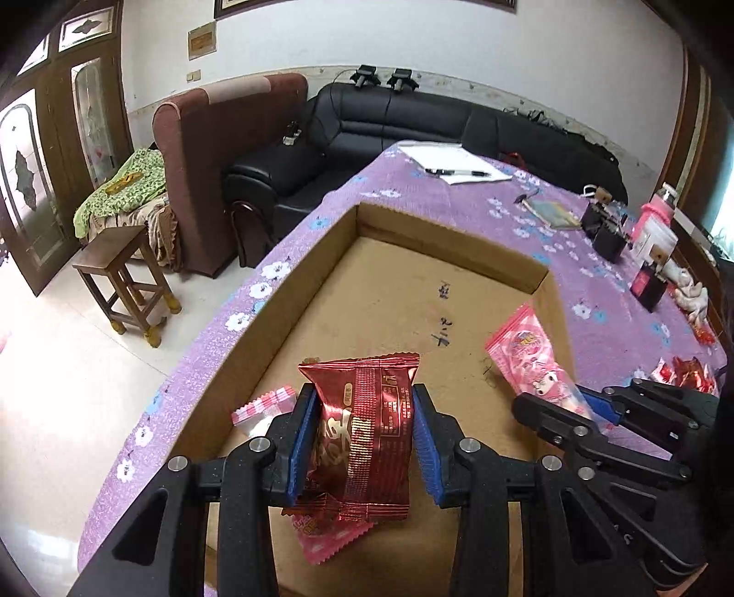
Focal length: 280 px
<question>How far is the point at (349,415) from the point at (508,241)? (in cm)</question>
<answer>It comes to 31.4 cm.</answer>
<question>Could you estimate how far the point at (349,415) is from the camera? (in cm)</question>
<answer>The depth is 9.9 cm.</answer>
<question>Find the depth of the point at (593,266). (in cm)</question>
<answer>The camera is 30.8 cm from the point at (593,266).</answer>
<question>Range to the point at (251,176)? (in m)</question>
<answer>Depth: 1.017 m.</answer>
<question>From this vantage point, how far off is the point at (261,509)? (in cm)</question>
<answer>Its depth is about 5.3 cm.</answer>
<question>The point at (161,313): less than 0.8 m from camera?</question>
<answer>no</answer>
